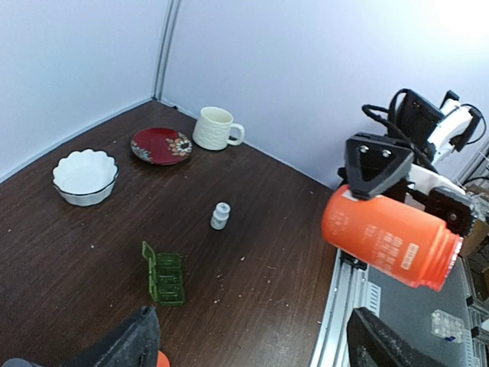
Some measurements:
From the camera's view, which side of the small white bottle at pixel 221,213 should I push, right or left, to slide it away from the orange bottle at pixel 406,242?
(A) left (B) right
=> B
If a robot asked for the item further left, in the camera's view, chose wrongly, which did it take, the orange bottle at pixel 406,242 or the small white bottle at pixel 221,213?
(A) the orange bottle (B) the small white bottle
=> A
